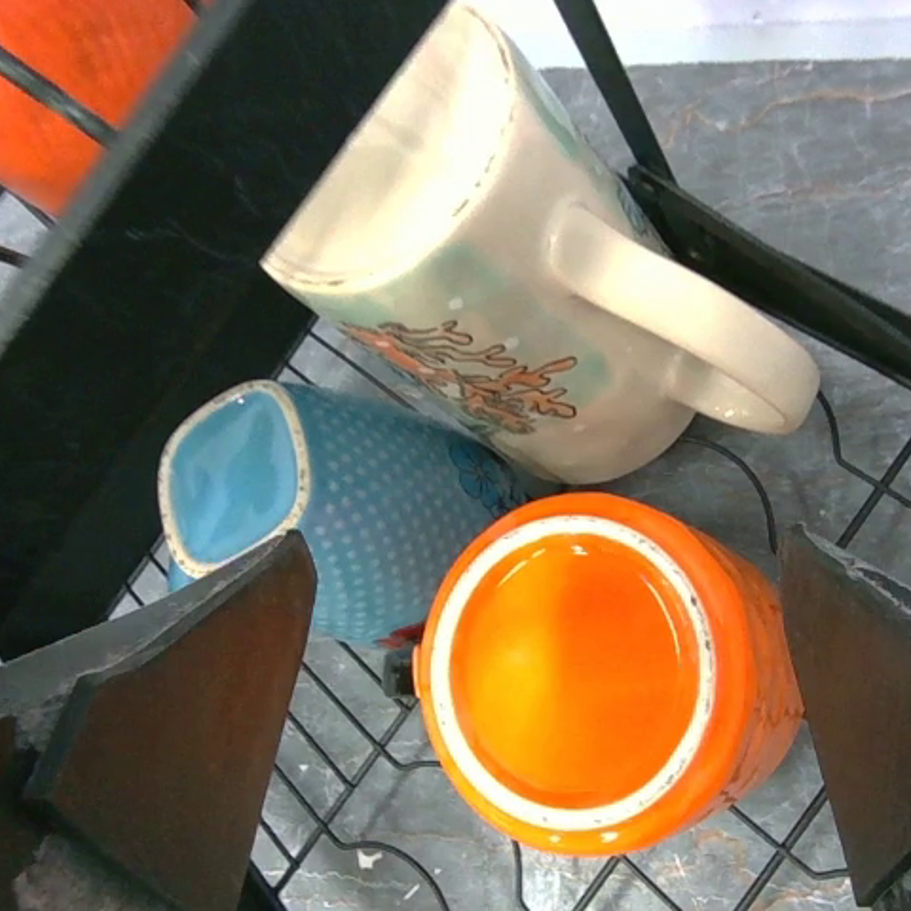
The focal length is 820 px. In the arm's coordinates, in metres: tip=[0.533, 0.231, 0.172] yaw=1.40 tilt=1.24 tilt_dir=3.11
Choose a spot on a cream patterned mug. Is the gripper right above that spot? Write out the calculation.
Cream patterned mug: at (492, 285)
Spot straight below the gripper: (615, 589)
Gap right in the picture ≈ -0.014 m
Gap up in the picture ≈ 0.062 m
Picture right, in the arm's axes = (cos(yaw), sin(yaw)) = (cos(1.40), sin(1.40)) = (0.170, 0.985)
Picture up, in the arm's axes = (-sin(yaw), cos(yaw)) = (-0.985, 0.170)
Move = gap right × picture right + gap up × picture up = -0.014 × (0.170, 0.985) + 0.062 × (-0.985, 0.170) = (-0.063, -0.003) m
New position = tip + move = (0.533, 0.231) + (-0.063, -0.003) = (0.470, 0.228) m
Distance to move = √((-0.063)² + (-0.003)²) = 0.063 m
Lined up (within 0.02 m)? 0.063 ≥ 0.02, so no
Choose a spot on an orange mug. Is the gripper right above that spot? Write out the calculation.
Orange mug: at (606, 665)
Spot straight below the gripper: (615, 589)
Gap right in the picture ≈ -0.003 m
Gap up in the picture ≈ -0.017 m
Picture right, in the arm's axes = (cos(yaw), sin(yaw)) = (cos(1.40), sin(1.40)) = (0.170, 0.985)
Picture up, in the arm's axes = (-sin(yaw), cos(yaw)) = (-0.985, 0.170)
Move = gap right × picture right + gap up × picture up = -0.003 × (0.170, 0.985) + (-0.017) × (-0.985, 0.170) = (0.016, -0.006) m
New position = tip + move = (0.533, 0.231) + (0.016, -0.006) = (0.549, 0.225) m
Distance to move = √(0.016² + (-0.006)²) = 0.017 m
Lined up (within 0.02 m)? 0.017 < 0.02, so yes
